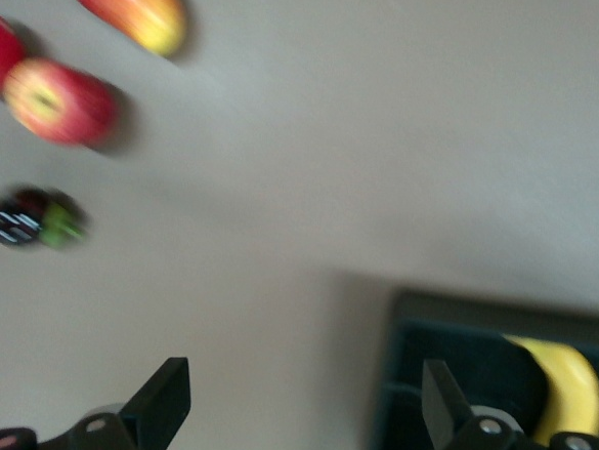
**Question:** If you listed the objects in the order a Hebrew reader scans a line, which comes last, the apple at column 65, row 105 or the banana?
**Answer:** the apple

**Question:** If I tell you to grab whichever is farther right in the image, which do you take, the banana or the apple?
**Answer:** the banana

